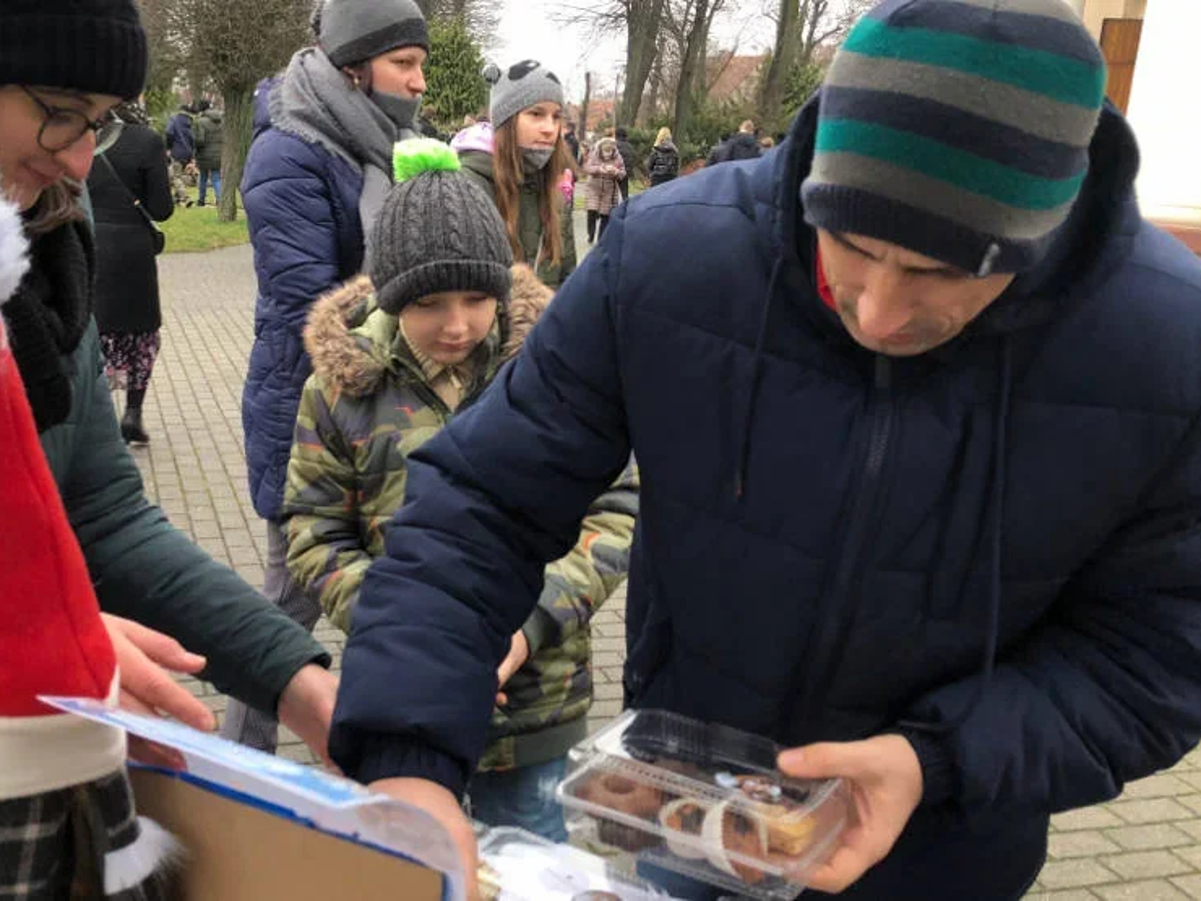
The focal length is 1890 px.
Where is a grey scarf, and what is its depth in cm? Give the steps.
Position in the image: (340, 124)
Endpoints: (291, 62), (388, 189)
Size in pixels = √((388 - 291)² + (189 - 62)²) = 160 px
True size ≈ 28.0 cm
Distance from the camera = focal length × true size / size in pixels = 1890 × 28.0 / 160 = 330.8 cm
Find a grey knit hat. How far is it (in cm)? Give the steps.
Position in the image: (435, 231)
Endpoints: (419, 138), (447, 289)
Size in pixels = √((447 - 419)² + (289 - 138)²) = 154 px
True size ≈ 21.1 cm
Distance from the camera = focal length × true size / size in pixels = 1890 × 21.1 / 154 = 259.0 cm
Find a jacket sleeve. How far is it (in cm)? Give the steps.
Position in the image: (482, 543)
Endpoints: (365, 781), (619, 211)
Size in pixels = √((619 - 365)² + (781 - 211)²) = 624 px
True size ≈ 56.1 cm
Distance from the camera = focal length × true size / size in pixels = 1890 × 56.1 / 624 = 169.9 cm
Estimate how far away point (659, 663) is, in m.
1.819
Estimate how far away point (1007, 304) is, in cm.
156.8
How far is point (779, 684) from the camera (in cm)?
170.9
